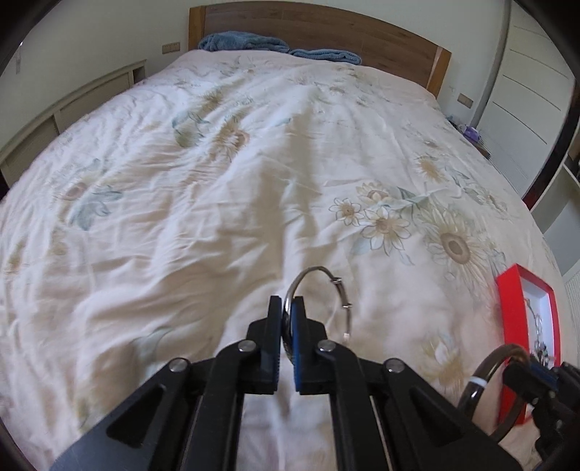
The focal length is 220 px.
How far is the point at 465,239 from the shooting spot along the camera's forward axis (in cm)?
23.3

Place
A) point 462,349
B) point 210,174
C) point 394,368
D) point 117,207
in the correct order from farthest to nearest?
point 210,174
point 117,207
point 462,349
point 394,368

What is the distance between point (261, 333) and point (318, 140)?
0.32 m

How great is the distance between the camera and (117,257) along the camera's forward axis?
0.15 meters

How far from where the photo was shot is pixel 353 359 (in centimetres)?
6.8

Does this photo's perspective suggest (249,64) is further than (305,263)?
Yes

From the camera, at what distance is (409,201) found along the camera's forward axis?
0.852 feet

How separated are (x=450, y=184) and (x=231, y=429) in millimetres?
455

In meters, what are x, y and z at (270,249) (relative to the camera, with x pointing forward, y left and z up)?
(0.194, 0.014, -0.005)

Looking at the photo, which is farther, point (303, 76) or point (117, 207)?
point (303, 76)

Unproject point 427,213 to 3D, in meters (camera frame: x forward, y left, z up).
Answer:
(0.252, -0.187, 0.041)

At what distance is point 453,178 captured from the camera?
1.125 ft

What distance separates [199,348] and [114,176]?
23.5 centimetres

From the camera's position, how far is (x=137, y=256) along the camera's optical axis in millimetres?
159

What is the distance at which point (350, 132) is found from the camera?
0.37 metres

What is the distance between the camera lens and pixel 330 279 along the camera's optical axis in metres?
0.19

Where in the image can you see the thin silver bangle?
(343, 290)

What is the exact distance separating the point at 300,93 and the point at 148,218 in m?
0.51

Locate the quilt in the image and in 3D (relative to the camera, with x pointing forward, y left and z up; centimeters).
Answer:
(203, 203), at (18.9, 7.6, 3.7)
